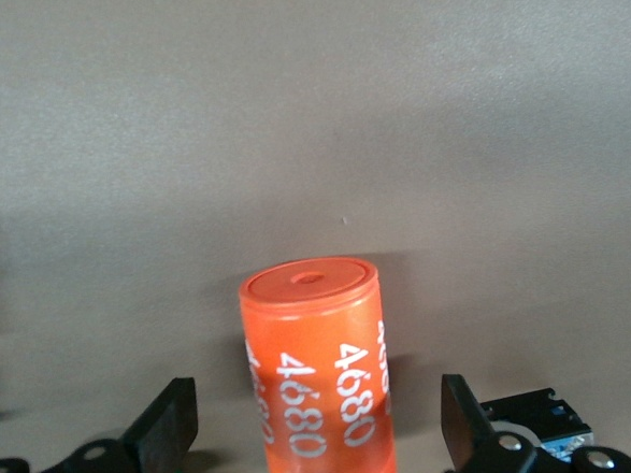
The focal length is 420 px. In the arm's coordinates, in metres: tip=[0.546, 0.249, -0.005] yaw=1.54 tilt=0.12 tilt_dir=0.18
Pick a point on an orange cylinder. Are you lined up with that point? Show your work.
Orange cylinder: at (312, 312)
Spot straight below the gripper: (321, 385)
Gap right in the picture ≈ 0.000 m
Gap up in the picture ≈ 0.045 m
Picture right, in the arm's axes = (cos(yaw), sin(yaw)) = (cos(1.54), sin(1.54)) = (0.031, 1.000)
Picture up, in the arm's axes = (-sin(yaw), cos(yaw)) = (-1.000, 0.031)
Move = gap right × picture right + gap up × picture up = 0.000 × (0.031, 1.000) + 0.045 × (-1.000, 0.031) = (-0.045, 0.001) m
Target = tip + move = (0.546, 0.249) + (-0.045, 0.001) = (0.501, 0.250) m
Length of the move = √((-0.045)² + 0.001²) = 0.045 m
Lined up (within 0.02 m)? 0.045 ≥ 0.02, so no
